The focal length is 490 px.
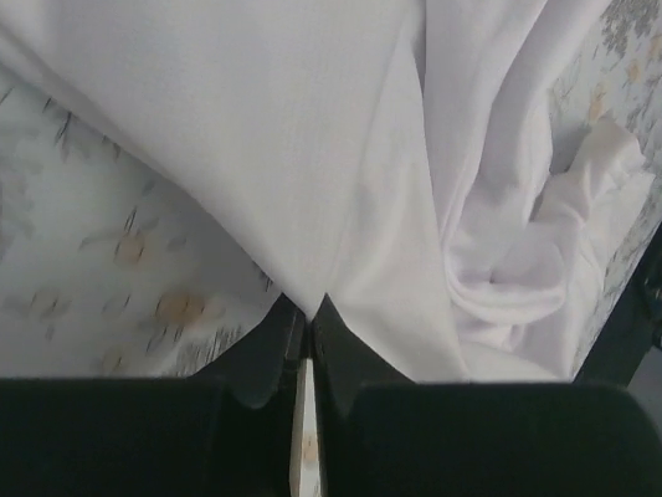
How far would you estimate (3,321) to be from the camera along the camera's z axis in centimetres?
12.3

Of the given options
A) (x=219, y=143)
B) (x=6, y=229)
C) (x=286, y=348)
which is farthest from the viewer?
(x=219, y=143)

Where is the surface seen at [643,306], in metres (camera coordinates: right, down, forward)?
(0.274, 0.050, 0.436)

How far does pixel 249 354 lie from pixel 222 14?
97 millimetres

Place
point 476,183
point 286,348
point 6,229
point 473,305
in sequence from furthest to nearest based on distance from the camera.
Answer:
point 473,305
point 476,183
point 6,229
point 286,348

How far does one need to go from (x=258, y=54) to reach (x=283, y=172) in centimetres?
3.7

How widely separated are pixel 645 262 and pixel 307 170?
36.7 cm

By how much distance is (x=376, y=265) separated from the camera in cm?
19.9

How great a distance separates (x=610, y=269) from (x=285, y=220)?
30.7cm

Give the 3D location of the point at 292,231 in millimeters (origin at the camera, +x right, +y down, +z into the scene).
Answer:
(-13, -6, 167)

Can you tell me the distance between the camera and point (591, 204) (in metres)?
0.288

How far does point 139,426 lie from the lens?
0.032 meters

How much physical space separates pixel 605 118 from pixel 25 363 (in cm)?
32.3

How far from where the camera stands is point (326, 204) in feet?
0.570

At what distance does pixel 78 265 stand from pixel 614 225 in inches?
12.38

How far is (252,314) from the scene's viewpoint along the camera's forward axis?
0.174 m

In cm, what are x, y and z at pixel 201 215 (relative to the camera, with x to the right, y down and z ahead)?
(-4.1, -1.0, 15.1)

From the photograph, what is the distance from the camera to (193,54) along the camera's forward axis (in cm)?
13.0

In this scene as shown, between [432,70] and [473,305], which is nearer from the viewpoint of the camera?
[432,70]

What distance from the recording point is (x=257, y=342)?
98mm

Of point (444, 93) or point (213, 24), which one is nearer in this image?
point (213, 24)

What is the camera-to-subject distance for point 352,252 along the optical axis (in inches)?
7.48
